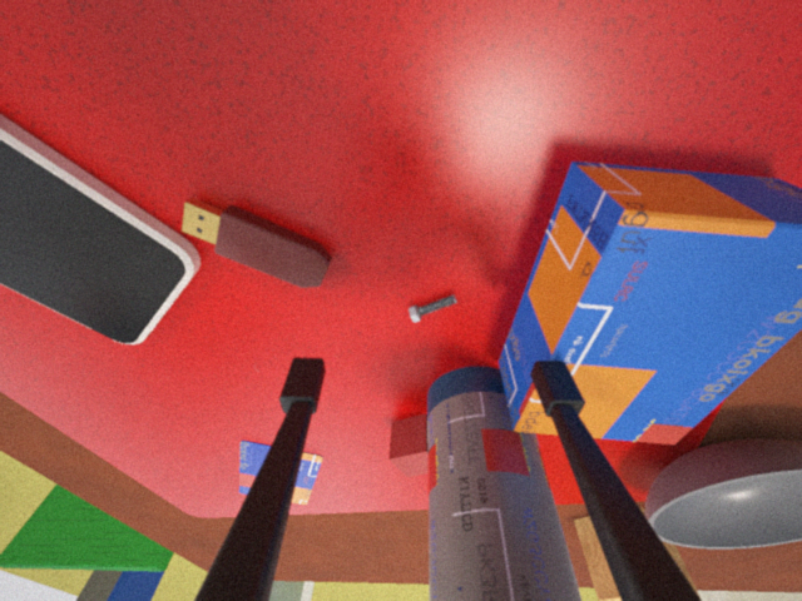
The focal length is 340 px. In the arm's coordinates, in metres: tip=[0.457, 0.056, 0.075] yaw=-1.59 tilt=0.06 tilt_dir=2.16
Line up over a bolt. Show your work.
Bolt: at (430, 307)
Spot straight below the gripper: (427, 288)
Error right in the image ≈ 0.002 m
Error up in the image ≈ -0.006 m
Image right, in the arm's axes = (cos(yaw), sin(yaw)) = (cos(-1.59), sin(-1.59)) = (-0.019, -1.000)
Image up, in the arm's axes = (-sin(yaw), cos(yaw)) = (1.000, -0.019)
Move = error right × image right + error up × image up = 0.002 × (-0.019, -1.000) + (-0.006) × (1.000, -0.019) = (-0.006, -0.002) m
New position = tip + move = (0.457, 0.056) + (-0.006, -0.002) = (0.451, 0.054) m
Distance to move = √((-0.006)² + (-0.002)²) = 0.006 m
Lined up before the move (within 0.02 m)? 0.006 < 0.02, so yes
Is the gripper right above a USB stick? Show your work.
USB stick: at (258, 243)
Spot straight below the gripper: (427, 288)
Error right in the image ≈ -0.059 m
Error up in the image ≈ 0.022 m
Image right, in the arm's axes = (cos(yaw), sin(yaw)) = (cos(-1.59), sin(-1.59)) = (-0.019, -1.000)
Image up, in the arm's axes = (-sin(yaw), cos(yaw)) = (1.000, -0.019)
Move = error right × image right + error up × image up = -0.059 × (-0.019, -1.000) + 0.022 × (1.000, -0.019) = (0.023, 0.059) m
New position = tip + move = (0.457, 0.056) + (0.023, 0.059) = (0.480, 0.115) m
Distance to move = √(0.023² + 0.059²) = 0.063 m
Lined up (within 0.02 m)? 0.063 ≥ 0.02, so no
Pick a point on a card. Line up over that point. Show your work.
Card: at (255, 457)
Spot straight below the gripper: (427, 288)
Error right in the image ≈ -0.106 m
Error up in the image ≈ -0.149 m
Image right, in the arm's axes = (cos(yaw), sin(yaw)) = (cos(-1.59), sin(-1.59)) = (-0.019, -1.000)
Image up, in the arm's axes = (-sin(yaw), cos(yaw)) = (1.000, -0.019)
Move = error right × image right + error up × image up = -0.106 × (-0.019, -1.000) + (-0.149) × (1.000, -0.019) = (-0.147, 0.109) m
New position = tip + move = (0.457, 0.056) + (-0.147, 0.109) = (0.310, 0.165) m
Distance to move = √((-0.147)² + 0.109²) = 0.183 m
Lined up before the move (within 0.02 m)? 0.183 ≥ 0.02, so no
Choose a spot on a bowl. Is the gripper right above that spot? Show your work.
Bowl: at (733, 503)
Spot straight below the gripper: (427, 288)
Error right in the image ≈ 0.208 m
Error up in the image ≈ -0.152 m
Image right, in the arm's axes = (cos(yaw), sin(yaw)) = (cos(-1.59), sin(-1.59)) = (-0.019, -1.000)
Image up, in the arm's axes = (-sin(yaw), cos(yaw)) = (1.000, -0.019)
Move = error right × image right + error up × image up = 0.208 × (-0.019, -1.000) + (-0.152) × (1.000, -0.019) = (-0.156, -0.205) m
New position = tip + move = (0.457, 0.056) + (-0.156, -0.205) = (0.301, -0.149) m
Distance to move = √((-0.156)² + (-0.205)²) = 0.258 m
Lined up (within 0.02 m)? 0.258 ≥ 0.02, so no
